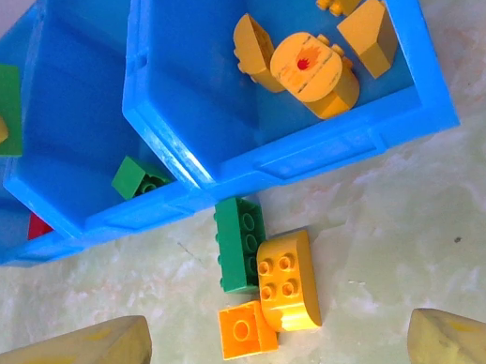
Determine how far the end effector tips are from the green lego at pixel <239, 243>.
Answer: 152mm.
